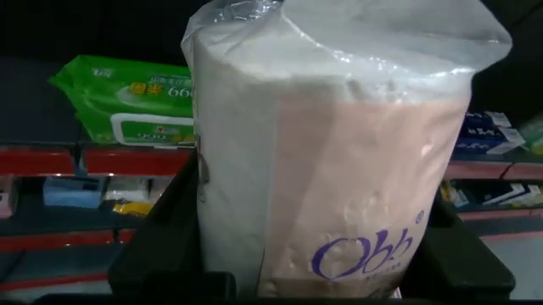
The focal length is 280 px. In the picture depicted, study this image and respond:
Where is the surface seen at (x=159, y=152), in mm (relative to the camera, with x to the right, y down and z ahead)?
(-144, -1, 362)

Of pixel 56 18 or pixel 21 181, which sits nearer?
pixel 56 18

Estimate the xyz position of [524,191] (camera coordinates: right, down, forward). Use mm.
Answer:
(902, 131, 987)

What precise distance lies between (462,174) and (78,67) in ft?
2.326

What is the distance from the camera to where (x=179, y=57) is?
1.510 ft

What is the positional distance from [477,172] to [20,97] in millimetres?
827

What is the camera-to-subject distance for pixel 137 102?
0.939ft

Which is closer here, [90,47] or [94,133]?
[94,133]

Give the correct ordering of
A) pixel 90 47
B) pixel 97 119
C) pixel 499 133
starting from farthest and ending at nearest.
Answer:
pixel 499 133 → pixel 90 47 → pixel 97 119

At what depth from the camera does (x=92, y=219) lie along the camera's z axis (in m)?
0.672

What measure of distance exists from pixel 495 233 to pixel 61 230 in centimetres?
177.0

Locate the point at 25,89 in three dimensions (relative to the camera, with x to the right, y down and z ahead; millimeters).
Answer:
(-320, -85, 361)

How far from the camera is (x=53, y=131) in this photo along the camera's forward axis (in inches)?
13.67

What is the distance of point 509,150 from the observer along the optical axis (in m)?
0.623

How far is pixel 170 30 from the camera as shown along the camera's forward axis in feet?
1.593

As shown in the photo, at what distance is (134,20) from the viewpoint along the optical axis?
18.56 inches

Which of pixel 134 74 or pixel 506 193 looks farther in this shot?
pixel 506 193

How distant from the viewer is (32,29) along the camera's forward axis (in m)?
0.404

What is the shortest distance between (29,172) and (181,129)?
0.696 ft

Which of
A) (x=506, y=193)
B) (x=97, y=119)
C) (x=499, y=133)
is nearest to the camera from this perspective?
(x=97, y=119)

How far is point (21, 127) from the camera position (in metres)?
0.338

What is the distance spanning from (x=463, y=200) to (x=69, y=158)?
124.1 cm

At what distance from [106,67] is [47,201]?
0.531 metres
